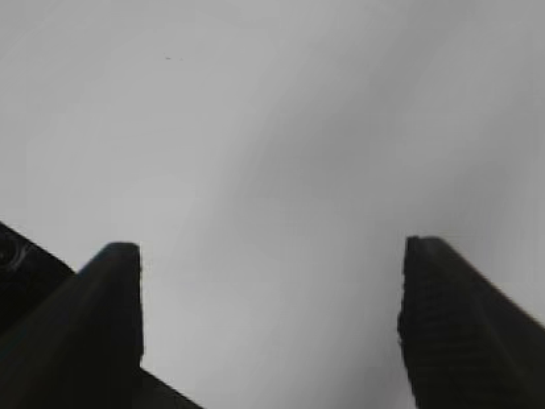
Determine the distance from the surface at x=310, y=144 to the surface at x=108, y=312. Tell me briefly.
They're about 297 mm apart.
the depth at the surface at x=108, y=312? Tell me briefly.
I'd say 99 mm.
Report the depth value at the surface at x=28, y=385. Tell me briefly.
About 77 mm.
Could you estimate how far the surface at x=424, y=323 is from the camera? Tell me briefly.
110 mm.
depth from camera for the surface at x=310, y=144
Tell me briefly.
387 mm, roughly.
Tell me the distance from the viewpoint to the surface at x=185, y=231. Tell me briefly.
The surface at x=185, y=231 sits about 381 mm away.
